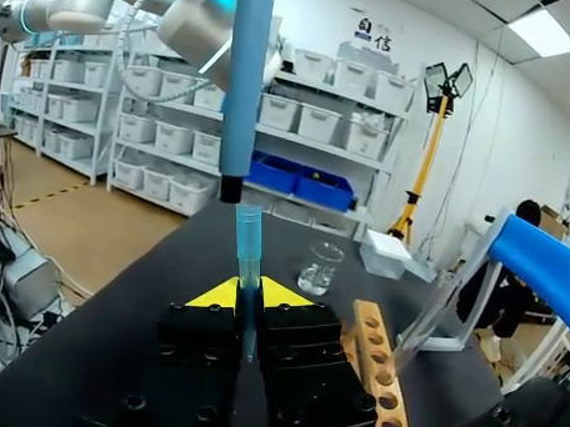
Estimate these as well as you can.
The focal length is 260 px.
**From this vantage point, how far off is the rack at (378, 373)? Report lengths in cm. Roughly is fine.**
Approx. 22 cm.

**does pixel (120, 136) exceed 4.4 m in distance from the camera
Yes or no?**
No.

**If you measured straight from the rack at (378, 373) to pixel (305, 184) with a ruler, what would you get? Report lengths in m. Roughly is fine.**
Approx. 1.67 m.

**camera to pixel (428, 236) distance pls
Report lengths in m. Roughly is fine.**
Approx. 2.46 m.

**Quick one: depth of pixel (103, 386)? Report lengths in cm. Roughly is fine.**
Approx. 18 cm.

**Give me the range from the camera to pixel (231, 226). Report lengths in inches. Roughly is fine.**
Approx. 25 in.

